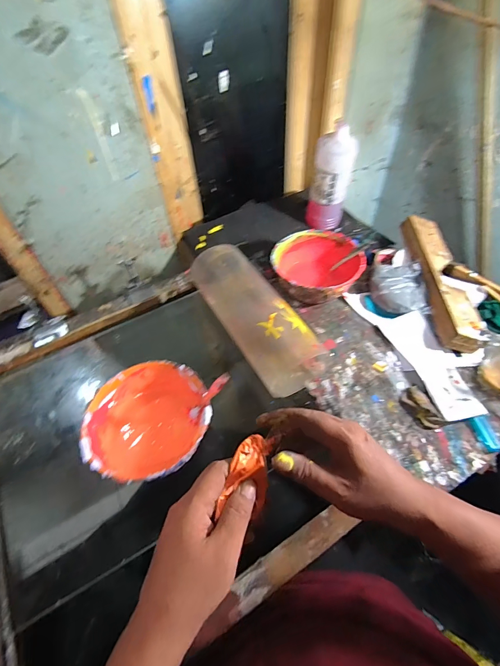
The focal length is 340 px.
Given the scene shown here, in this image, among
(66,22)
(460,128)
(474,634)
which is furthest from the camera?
(460,128)

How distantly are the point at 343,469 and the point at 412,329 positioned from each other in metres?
0.39

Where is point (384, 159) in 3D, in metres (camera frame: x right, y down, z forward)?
(0.402, -0.520, 1.005)

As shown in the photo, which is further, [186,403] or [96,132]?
[96,132]

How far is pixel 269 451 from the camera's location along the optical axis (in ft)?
1.16

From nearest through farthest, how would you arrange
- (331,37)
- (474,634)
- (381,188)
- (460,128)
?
(474,634)
(331,37)
(460,128)
(381,188)

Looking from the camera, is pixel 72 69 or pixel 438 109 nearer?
pixel 72 69

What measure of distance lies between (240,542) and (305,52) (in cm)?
96.2

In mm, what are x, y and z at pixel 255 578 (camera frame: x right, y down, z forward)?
(8, 314, 429)

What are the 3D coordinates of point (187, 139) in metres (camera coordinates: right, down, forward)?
(-0.142, -0.444, 0.771)

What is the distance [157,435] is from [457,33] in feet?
3.22

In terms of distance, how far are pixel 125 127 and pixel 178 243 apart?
0.925ft

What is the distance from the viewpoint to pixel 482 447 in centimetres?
49.2

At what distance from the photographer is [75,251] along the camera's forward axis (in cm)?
73.0

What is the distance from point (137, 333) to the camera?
0.96 metres

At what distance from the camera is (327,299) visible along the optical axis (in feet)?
2.11

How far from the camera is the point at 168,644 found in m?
0.25

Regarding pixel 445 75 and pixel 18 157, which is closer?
pixel 18 157

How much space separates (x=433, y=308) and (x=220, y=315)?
38.7cm

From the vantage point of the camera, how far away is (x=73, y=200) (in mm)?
661

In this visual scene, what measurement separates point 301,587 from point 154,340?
28.62 inches

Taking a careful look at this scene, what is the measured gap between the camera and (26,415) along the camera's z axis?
1.923ft

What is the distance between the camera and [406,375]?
57.4 centimetres
